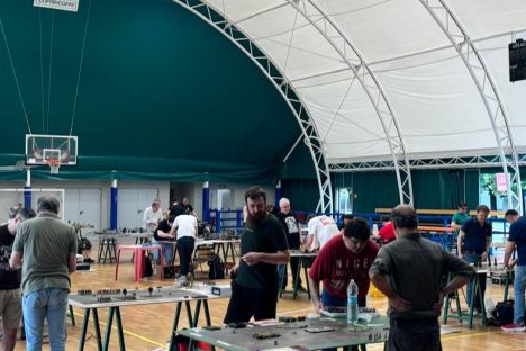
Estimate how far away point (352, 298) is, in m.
5.789
